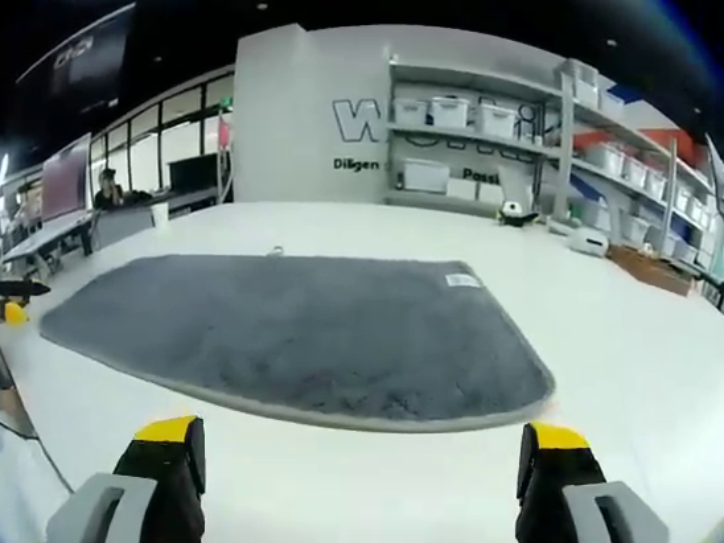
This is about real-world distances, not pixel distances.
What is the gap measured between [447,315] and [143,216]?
2500 mm

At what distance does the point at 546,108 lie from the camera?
201.5 centimetres

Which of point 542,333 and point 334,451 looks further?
point 542,333

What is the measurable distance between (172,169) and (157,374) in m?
4.397

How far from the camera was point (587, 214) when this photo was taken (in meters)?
2.059

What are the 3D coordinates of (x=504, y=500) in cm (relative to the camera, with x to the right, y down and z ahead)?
(9.2, 13.9, 11.3)

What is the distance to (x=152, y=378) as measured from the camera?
190 millimetres

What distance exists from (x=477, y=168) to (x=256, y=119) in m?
2.309

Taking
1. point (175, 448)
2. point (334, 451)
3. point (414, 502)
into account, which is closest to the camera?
point (175, 448)

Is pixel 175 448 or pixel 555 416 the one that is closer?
pixel 175 448

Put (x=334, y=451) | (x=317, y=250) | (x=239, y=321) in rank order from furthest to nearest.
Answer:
(x=317, y=250), (x=239, y=321), (x=334, y=451)

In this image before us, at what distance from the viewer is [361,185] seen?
2743 millimetres

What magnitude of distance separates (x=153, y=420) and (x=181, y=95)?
4.744m

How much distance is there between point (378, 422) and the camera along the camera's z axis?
17.7 cm

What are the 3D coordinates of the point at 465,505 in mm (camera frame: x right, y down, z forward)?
(64, 138, 115)

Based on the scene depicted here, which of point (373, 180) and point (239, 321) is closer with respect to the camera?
point (239, 321)

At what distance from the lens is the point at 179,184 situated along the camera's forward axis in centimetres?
334.8

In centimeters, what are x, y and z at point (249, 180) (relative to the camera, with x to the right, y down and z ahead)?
(-122.2, -102.4, 278.0)

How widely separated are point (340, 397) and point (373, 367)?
1.66 inches

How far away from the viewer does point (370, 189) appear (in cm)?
274.2

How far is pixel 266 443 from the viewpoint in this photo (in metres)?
0.157

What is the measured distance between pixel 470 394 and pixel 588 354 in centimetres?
19.4

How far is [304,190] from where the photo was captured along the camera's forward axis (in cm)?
282.4
